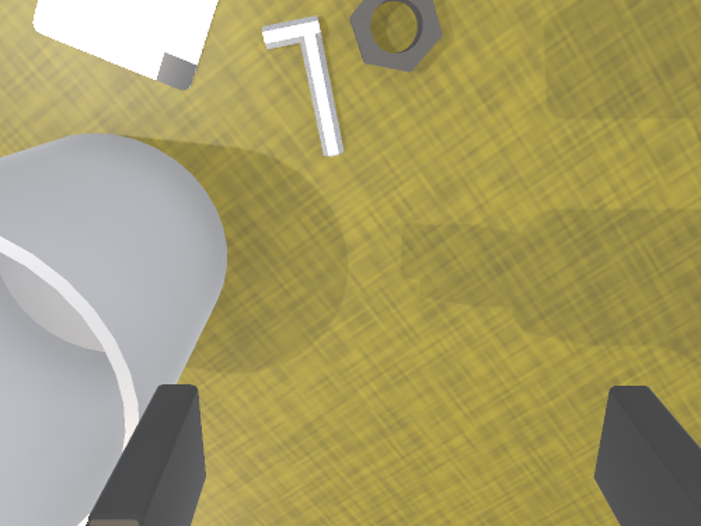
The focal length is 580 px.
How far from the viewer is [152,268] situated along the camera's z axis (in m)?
0.145

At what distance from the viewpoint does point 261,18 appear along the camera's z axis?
18.9 cm

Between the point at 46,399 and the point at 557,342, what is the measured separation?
0.187 metres

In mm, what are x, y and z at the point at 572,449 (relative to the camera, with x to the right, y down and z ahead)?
(94, 79, 251)

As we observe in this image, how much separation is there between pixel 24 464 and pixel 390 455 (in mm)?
139

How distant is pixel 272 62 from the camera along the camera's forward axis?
0.636ft

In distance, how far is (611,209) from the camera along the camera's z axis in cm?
21.4

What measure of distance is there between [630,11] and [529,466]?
18.2 cm

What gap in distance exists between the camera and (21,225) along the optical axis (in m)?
0.117

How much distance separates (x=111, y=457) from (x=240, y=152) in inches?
4.15

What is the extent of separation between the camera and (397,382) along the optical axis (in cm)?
23.8

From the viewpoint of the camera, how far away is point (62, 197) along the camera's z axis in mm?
136

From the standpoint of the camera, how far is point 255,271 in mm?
220

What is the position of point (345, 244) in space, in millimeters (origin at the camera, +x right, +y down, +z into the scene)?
(-2, -7, 217)
